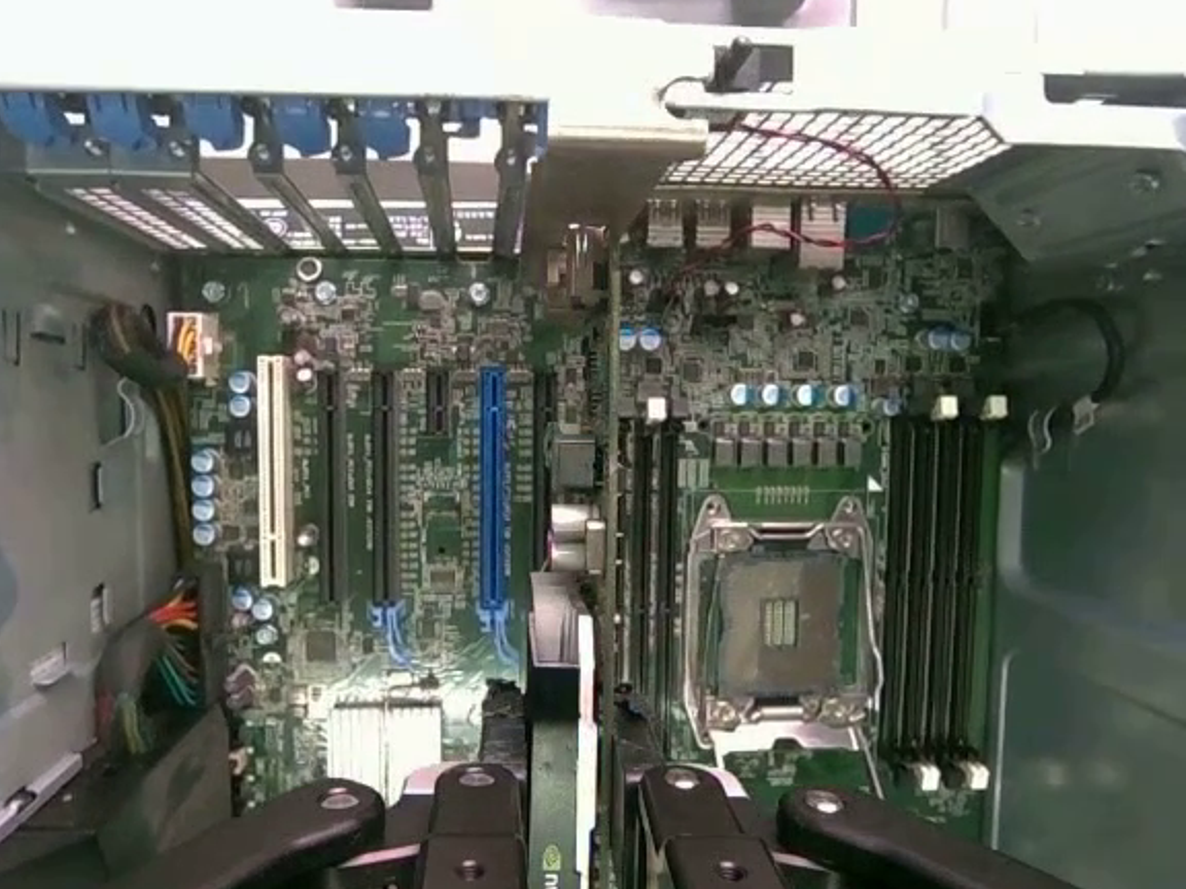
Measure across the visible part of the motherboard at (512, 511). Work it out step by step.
True span ≈ 31.1 cm
Endpoints: (194, 505), (987, 522)
Span in the image = √((987 − 194)² + (522 − 505)²) = 793 px
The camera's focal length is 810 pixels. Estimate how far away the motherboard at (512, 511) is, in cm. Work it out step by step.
Distance from the camera = focal length × true span / span in the image = 810 × 31.1 / 793 = 31.8 cm
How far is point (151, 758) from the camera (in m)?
0.24
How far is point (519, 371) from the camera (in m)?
0.31
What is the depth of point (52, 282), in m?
0.22
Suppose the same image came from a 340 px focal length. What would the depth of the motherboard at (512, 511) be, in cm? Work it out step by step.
Distance from the camera = focal length × true span / span in the image = 340 × 31.1 / 793 = 13.3 cm
